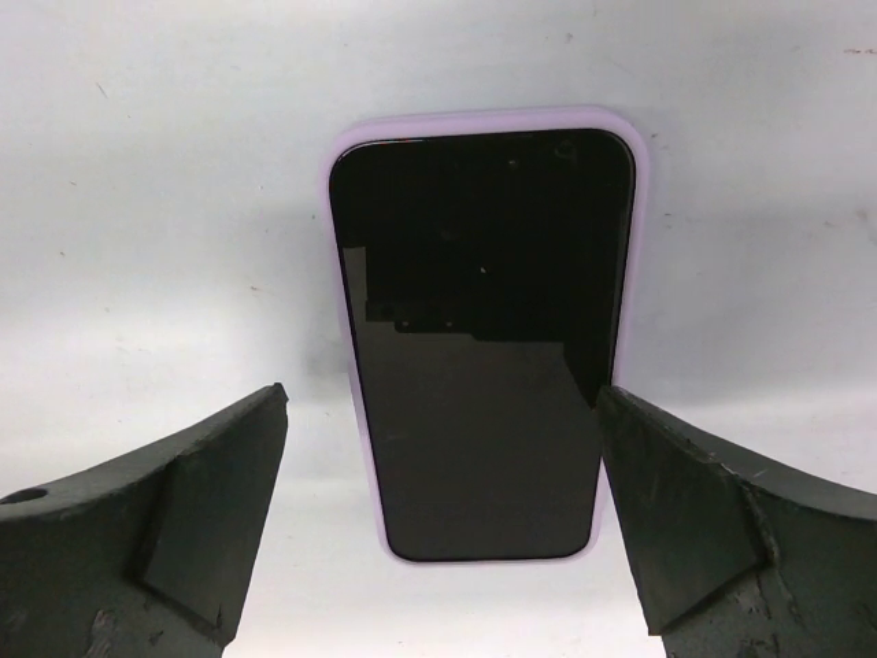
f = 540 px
Would a ruler show the phone as wider than 0.09 meters? True or false? -> False
i need the depth for the phone
(Unit: m) -> 0.147 meters
